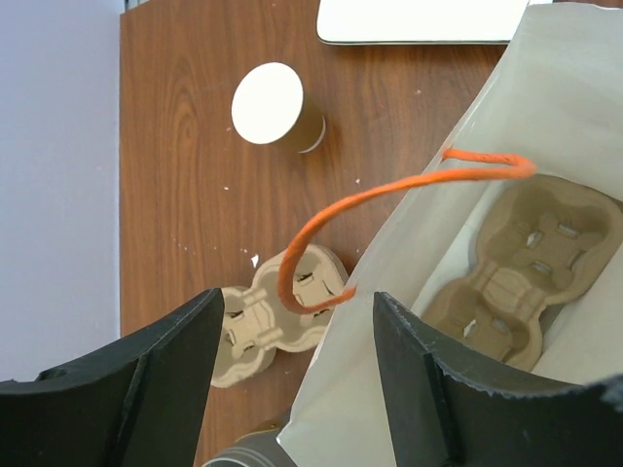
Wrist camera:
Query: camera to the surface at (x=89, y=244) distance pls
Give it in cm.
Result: About 57.9 cm
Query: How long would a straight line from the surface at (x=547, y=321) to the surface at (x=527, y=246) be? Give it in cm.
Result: About 8.0 cm
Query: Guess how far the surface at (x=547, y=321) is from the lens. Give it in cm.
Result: About 32.7 cm
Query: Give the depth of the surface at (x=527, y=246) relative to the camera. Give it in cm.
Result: About 37.4 cm
